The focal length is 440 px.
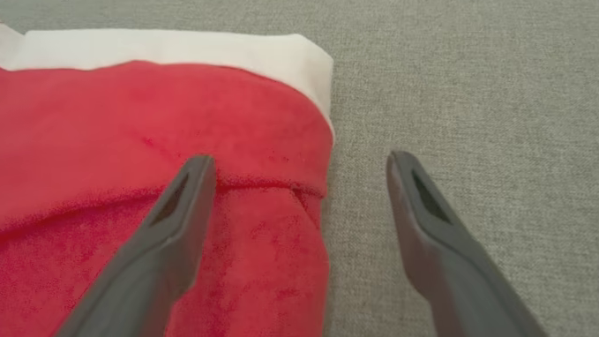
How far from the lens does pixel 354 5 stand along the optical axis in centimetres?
25.4

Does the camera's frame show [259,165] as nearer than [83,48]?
Yes

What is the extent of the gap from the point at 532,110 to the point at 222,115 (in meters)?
0.130

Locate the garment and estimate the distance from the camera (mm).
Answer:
(41,203), 120 mm

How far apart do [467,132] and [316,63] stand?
0.069 meters

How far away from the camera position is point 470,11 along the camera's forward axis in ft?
0.780

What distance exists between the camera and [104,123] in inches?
5.42

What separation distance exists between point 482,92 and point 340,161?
0.074 metres

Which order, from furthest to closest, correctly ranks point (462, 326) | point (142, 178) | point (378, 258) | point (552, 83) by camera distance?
1. point (552, 83)
2. point (378, 258)
3. point (142, 178)
4. point (462, 326)

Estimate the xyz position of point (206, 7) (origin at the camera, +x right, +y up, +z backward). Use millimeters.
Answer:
(-56, 97, -262)

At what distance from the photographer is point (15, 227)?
118 mm

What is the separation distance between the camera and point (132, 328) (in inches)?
2.65

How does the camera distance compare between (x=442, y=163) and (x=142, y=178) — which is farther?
(x=442, y=163)

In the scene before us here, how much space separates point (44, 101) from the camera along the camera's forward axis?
0.150 metres

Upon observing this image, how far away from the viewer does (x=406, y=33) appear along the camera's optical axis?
228 mm

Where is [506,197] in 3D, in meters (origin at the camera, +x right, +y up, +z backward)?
(0.074, -0.010, -0.153)

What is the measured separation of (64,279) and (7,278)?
0.051 ft

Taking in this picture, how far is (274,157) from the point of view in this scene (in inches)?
5.09
